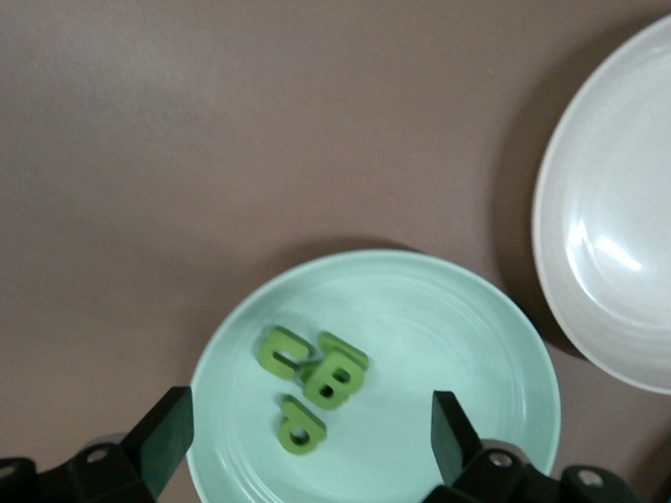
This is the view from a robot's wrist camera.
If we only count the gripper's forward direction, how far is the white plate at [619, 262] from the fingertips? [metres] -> 0.065
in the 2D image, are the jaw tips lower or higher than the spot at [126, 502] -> higher
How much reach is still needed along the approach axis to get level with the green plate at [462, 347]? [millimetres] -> 64
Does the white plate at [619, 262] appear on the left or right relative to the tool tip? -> right
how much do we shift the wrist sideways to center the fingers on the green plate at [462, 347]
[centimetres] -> 8.0 right
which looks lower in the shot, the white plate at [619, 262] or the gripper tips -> the gripper tips
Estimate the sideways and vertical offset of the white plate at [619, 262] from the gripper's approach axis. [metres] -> 0.166 right, 0.053 up
